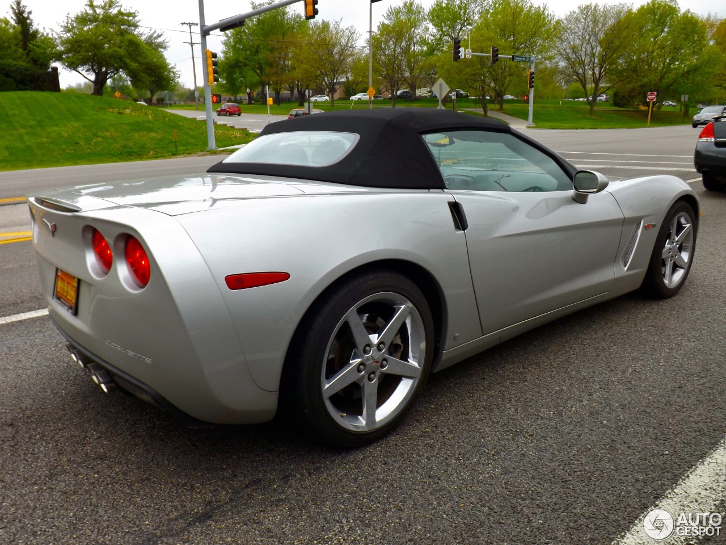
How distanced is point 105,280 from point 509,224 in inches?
70.8

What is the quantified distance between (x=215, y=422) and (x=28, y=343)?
209 cm

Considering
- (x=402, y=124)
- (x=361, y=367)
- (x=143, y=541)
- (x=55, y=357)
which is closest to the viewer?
(x=143, y=541)

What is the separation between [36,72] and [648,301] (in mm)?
48560

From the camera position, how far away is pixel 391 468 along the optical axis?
7.62ft

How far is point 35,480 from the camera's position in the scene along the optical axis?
2.23m

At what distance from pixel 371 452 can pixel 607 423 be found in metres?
1.07

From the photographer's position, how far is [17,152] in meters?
23.0

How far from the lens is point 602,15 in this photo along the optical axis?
2350 inches

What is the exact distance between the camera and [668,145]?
2245cm

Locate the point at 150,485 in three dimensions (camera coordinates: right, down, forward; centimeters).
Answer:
(-78, 78, 220)

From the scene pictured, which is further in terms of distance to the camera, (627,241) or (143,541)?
(627,241)

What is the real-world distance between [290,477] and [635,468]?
1326 mm

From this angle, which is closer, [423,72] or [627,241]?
[627,241]

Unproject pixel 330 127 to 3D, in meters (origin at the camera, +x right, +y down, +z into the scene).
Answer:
(-0.17, -0.76, 3.12)

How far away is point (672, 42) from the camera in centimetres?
5922

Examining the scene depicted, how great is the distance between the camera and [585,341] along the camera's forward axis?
3.59m

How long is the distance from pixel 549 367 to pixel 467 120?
4.58 ft

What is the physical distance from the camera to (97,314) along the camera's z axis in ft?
7.14

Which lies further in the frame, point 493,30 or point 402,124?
point 493,30

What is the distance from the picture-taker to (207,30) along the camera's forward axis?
67.0 feet

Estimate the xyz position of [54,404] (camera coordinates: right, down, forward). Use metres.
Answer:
(-1.46, 0.62, 2.83)

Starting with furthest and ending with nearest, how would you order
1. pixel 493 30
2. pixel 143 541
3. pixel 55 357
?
1. pixel 493 30
2. pixel 55 357
3. pixel 143 541
